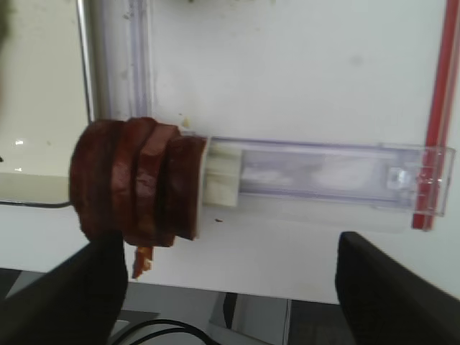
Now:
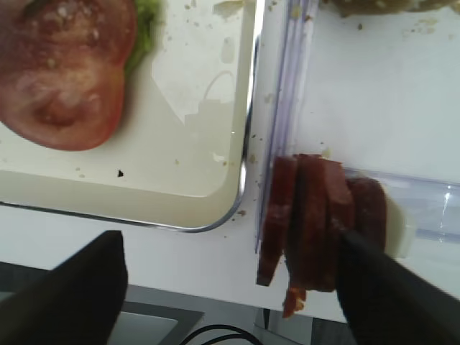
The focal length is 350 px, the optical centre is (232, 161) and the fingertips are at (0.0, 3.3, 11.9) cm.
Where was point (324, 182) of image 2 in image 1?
[136, 138]
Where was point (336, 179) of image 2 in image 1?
[158, 137]
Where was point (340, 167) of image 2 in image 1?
[173, 128]
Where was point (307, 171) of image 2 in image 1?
[122, 129]
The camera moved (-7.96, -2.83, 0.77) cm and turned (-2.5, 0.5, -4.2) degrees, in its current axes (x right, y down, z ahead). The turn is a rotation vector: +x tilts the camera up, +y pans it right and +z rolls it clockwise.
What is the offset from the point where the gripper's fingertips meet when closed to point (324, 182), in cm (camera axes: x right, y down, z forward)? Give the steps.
In image 1: (136, 138)
Lens distortion: small
Corrected for the turn = (136, 138) rotated by (2.5, -0.5, 4.2) degrees = (135, 115)
Shift in x = 135 - 324 = -189 px
Pixels from centre = 135 - 232 = -97 px
Depth = (focal length * move right - pixels from centre * move ahead) / shift = (350 * (-7.96) - (-97) * 0.77) / (-189) = (-2786 - (-74.69)) / (-189) = -2711.31 / (-189) = 14.3 cm
Right of the camera = (x - centre x) * depth / focal length = (324 - 232) * 14.3 / 350 = 3.8 cm
Down from the camera = (y - centre y) * depth / focal length = (182 - 161) * 14.3 / 350 = 0.9 cm
Offset = (right, down, depth) - fingertips = (3.8, 0.9, 14.3) - (0.0, 3.3, 11.9) = (3.8, -2.4, 2.4) cm
If I closed now, would that point be between the fingertips? no
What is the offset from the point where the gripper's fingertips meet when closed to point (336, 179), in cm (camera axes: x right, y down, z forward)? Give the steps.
In image 1: (158, 137)
Lens distortion: small
Corrected for the turn = (158, 137) rotated by (2.5, -0.5, 4.2) degrees = (157, 116)
Shift in x = 157 - 336 = -179 px
Pixels from centre = 157 - 232 = -75 px
Depth = (focal length * move right - pixels from centre * move ahead) / shift = (350 * (-7.96) - (-75) * 0.77) / (-179) = (-2786 - (-57.75)) / (-179) = -2728.25 / (-179) = 15.2 cm
Right of the camera = (x - centre x) * depth / focal length = (336 - 232) * 15.2 / 350 = 4.5 cm
Down from the camera = (y - centre y) * depth / focal length = (179 - 161) * 15.2 / 350 = 0.8 cm
Offset = (right, down, depth) - fingertips = (4.5, 0.8, 15.2) - (0.0, 3.3, 11.9) = (4.5, -2.5, 3.3) cm
If I closed now, would that point be between the fingertips? no
